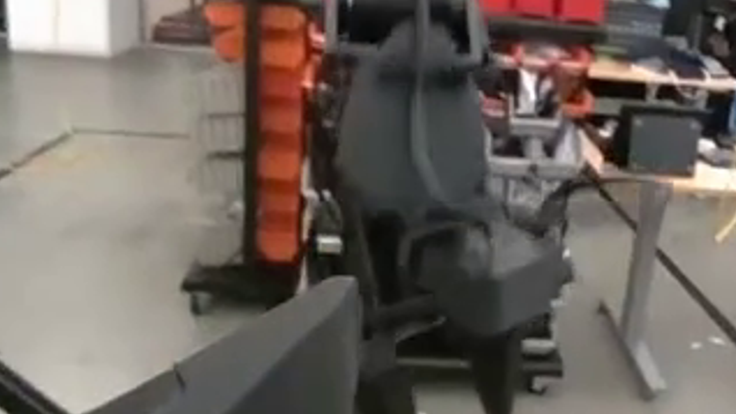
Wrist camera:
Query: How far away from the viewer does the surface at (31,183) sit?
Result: 444 cm.
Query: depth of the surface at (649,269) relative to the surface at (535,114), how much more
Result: 48 cm.
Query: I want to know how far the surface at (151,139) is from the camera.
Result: 536 cm.
